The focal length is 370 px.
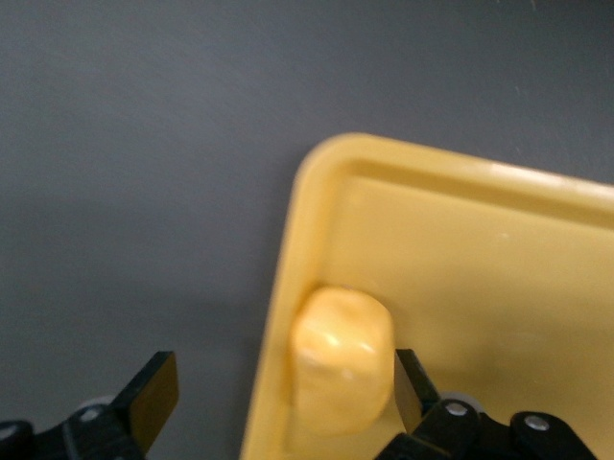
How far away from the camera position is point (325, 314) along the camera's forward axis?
21.9cm

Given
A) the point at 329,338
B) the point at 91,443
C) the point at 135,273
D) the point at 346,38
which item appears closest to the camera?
the point at 91,443

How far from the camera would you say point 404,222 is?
0.24 meters

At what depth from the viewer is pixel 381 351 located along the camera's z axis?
0.695 feet

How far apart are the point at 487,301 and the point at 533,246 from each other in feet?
0.15

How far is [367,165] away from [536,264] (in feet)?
0.42

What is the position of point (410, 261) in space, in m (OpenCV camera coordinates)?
(0.066, 0.018, 0.246)

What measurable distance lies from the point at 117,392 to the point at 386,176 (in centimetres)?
25.1

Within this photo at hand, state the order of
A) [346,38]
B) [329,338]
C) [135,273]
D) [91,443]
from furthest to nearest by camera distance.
1. [135,273]
2. [346,38]
3. [329,338]
4. [91,443]

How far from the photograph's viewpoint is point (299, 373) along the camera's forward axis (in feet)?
0.72

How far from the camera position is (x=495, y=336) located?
0.25 metres

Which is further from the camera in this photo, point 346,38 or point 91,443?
point 346,38

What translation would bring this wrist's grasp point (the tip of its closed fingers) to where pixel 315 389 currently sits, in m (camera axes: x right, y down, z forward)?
(0.013, 0.029, 0.052)

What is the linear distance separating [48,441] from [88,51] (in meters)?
0.24

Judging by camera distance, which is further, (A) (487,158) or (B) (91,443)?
(A) (487,158)

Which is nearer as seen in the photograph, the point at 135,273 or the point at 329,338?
the point at 329,338

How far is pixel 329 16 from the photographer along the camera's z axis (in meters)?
0.23

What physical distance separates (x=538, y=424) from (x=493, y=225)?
16.4 centimetres

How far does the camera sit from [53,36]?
245mm

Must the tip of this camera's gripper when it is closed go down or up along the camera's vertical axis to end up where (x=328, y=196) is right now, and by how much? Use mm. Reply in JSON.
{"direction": "up", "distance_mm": 86}

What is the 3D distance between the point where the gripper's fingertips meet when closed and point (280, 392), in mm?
91

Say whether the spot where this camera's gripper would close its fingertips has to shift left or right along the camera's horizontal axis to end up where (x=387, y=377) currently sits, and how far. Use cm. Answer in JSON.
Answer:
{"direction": "right", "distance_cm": 5.5}

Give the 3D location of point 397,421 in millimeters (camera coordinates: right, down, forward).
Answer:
(62, 133, 262)

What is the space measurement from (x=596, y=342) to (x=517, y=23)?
0.692 feet

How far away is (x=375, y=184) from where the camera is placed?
241 mm

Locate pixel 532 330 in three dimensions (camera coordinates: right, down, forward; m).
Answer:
(0.147, 0.064, 0.244)

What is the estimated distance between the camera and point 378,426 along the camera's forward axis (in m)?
0.26
